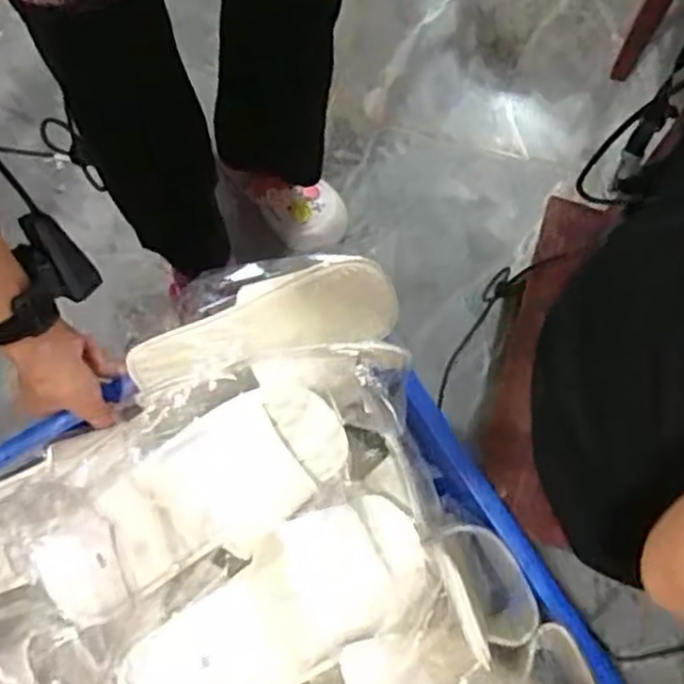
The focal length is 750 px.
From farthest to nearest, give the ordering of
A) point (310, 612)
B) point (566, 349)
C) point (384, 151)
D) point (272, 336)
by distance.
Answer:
1. point (384, 151)
2. point (566, 349)
3. point (272, 336)
4. point (310, 612)

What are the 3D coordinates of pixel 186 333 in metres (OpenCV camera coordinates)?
(-0.132, -0.008, 0.653)

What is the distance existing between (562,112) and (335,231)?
1.528 feet

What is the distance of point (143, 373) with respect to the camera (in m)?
0.658

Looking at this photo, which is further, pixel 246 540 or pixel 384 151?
pixel 384 151

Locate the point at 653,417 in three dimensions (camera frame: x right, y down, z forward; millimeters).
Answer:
(296, 71, 692)

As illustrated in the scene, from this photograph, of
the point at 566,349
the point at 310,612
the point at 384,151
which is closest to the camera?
the point at 310,612

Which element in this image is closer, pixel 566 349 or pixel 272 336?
pixel 272 336

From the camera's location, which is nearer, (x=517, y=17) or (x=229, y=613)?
(x=229, y=613)

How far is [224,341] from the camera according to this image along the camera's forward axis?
64.7 centimetres

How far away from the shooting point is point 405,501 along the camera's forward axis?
65.3cm

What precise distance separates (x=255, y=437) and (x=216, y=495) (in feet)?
0.172

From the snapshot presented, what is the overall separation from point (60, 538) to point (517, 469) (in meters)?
0.503

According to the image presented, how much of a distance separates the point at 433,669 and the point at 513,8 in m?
1.177

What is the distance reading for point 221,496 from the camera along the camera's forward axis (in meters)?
0.591

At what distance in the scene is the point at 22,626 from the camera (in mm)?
575

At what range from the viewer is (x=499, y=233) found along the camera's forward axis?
117.6 cm

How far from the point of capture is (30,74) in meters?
1.296

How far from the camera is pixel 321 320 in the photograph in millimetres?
648

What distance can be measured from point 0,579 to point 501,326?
75.4cm

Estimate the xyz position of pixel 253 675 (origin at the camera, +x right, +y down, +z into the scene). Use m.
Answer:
(-0.060, 0.233, 0.540)

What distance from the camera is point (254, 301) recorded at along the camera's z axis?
2.128 feet

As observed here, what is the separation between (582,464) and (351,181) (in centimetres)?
64.6
